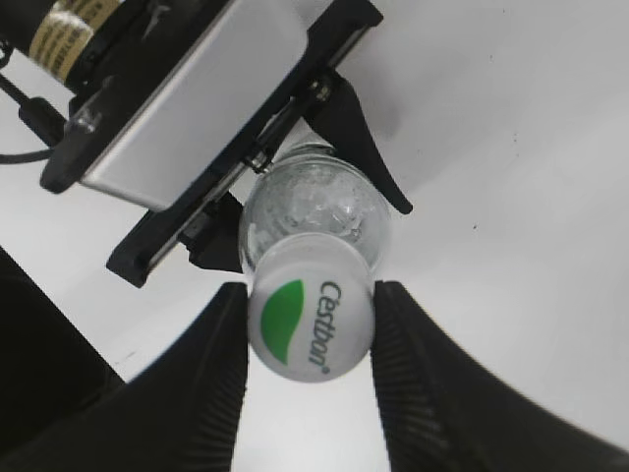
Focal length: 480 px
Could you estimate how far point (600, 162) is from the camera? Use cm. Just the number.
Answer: 27.0
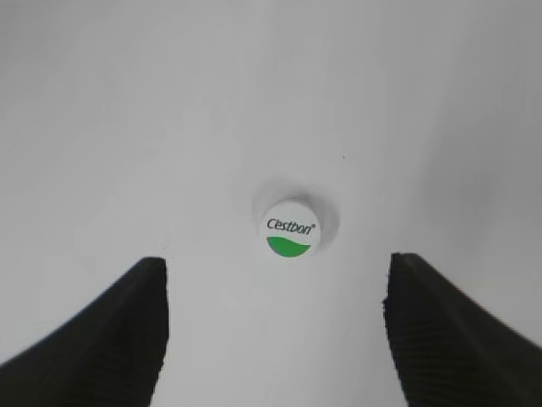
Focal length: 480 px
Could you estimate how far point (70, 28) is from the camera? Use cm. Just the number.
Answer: 22.6
